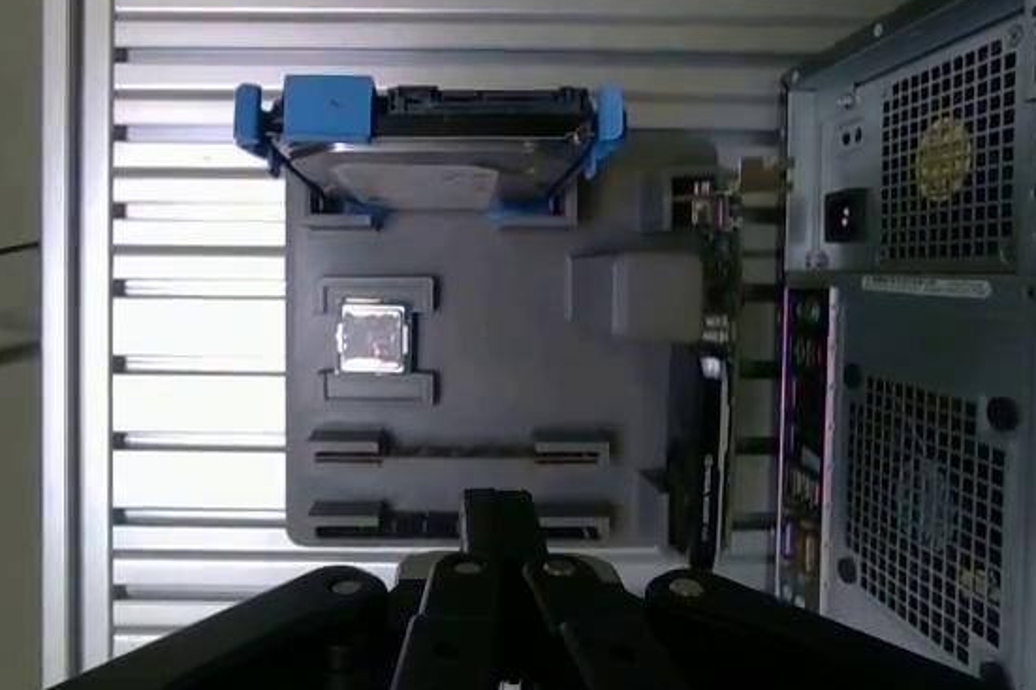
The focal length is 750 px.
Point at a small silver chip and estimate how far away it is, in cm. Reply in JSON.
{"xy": [375, 328], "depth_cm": 36.0}
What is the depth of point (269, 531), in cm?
38.1
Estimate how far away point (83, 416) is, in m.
0.380
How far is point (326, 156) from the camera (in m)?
0.237
